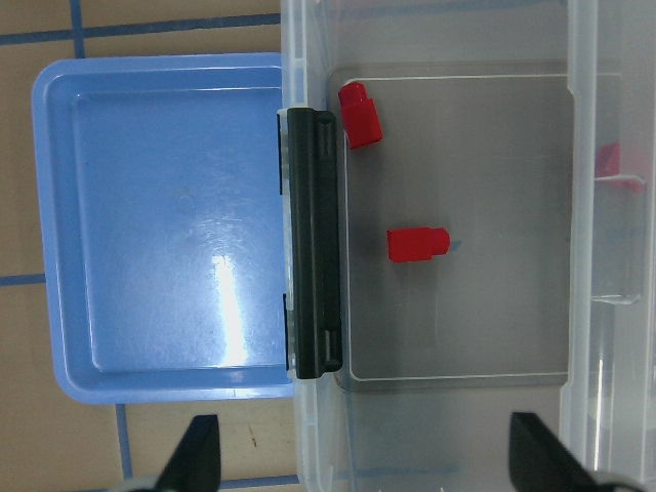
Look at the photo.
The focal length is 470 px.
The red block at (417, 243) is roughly thirty-two millimetres across.
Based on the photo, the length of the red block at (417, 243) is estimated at sixty millimetres.
